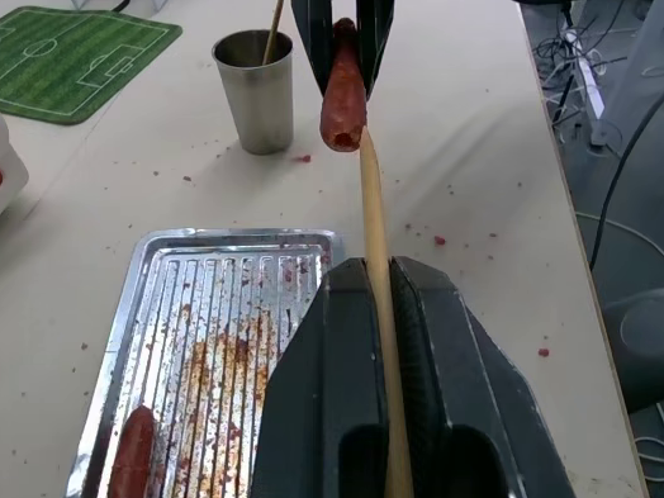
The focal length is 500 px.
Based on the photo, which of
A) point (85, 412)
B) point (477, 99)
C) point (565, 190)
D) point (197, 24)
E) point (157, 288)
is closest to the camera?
point (85, 412)

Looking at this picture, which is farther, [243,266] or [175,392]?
[243,266]

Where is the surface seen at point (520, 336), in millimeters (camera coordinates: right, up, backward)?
(106, -49, -280)

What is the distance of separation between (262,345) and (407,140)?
219 mm

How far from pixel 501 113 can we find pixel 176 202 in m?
0.29

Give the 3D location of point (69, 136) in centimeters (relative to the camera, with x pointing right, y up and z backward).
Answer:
(-23.1, 9.9, -43.7)

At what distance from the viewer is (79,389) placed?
271 mm

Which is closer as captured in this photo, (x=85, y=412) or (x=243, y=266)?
(x=85, y=412)

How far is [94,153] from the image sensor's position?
1.373 feet

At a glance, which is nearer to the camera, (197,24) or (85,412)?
(85,412)

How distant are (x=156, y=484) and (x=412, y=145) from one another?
0.982ft

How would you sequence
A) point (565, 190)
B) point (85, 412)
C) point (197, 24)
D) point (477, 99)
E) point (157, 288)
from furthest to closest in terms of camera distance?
1. point (197, 24)
2. point (477, 99)
3. point (565, 190)
4. point (157, 288)
5. point (85, 412)

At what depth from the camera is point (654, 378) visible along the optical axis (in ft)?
1.29

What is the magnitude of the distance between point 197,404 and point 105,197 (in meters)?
0.20

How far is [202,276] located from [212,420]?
94 millimetres

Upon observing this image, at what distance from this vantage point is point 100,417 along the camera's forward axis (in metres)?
0.25

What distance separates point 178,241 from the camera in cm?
32.8

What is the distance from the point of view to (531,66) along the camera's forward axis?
493 mm

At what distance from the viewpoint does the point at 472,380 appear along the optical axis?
6.3 centimetres

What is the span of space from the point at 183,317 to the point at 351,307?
0.24 m

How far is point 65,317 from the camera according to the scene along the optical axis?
0.998ft

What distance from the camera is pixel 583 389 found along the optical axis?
257 mm

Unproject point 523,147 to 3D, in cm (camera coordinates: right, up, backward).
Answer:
(15.5, 8.3, -40.1)
